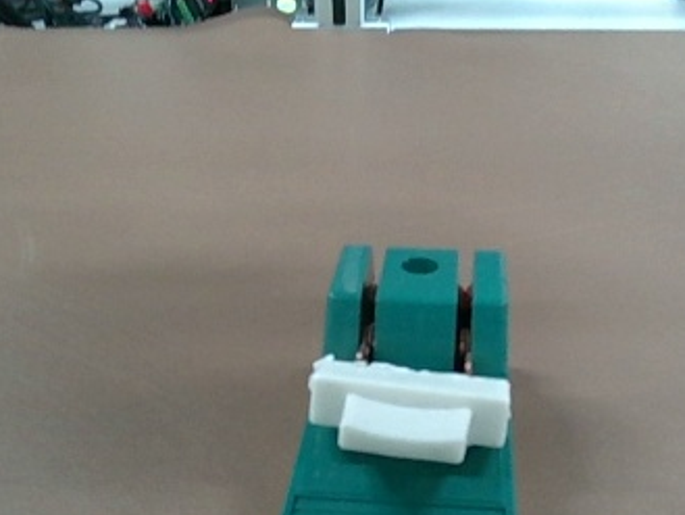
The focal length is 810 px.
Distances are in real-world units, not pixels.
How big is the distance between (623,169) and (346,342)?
25.4 centimetres

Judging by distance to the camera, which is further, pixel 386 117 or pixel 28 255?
pixel 386 117

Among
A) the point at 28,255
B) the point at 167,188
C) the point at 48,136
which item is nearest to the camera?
the point at 28,255

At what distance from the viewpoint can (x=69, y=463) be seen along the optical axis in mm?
205

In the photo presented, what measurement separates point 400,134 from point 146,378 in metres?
0.247

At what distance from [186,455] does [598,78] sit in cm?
43.5

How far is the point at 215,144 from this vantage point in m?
0.437

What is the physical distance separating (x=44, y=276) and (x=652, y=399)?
215 mm

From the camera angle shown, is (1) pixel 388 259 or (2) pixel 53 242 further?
(2) pixel 53 242

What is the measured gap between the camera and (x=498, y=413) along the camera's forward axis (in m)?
0.147

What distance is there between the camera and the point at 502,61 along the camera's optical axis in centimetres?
59.5

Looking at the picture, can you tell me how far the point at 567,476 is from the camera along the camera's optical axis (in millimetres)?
193

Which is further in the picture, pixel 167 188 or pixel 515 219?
pixel 167 188

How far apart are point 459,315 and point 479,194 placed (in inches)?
7.25

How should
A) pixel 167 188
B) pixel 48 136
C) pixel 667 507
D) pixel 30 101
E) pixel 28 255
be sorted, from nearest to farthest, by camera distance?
1. pixel 667 507
2. pixel 28 255
3. pixel 167 188
4. pixel 48 136
5. pixel 30 101

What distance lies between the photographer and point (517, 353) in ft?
0.806

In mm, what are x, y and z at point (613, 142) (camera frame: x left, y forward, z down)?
(-143, 427, -60)

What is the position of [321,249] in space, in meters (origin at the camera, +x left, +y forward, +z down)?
(0.008, 0.316, -0.003)

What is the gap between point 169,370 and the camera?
0.243 m

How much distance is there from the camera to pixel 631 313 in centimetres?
26.5

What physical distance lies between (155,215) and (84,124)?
0.155 m

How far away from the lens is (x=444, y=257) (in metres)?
0.198

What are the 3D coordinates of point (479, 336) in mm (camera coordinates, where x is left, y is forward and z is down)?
(-31, 177, 18)
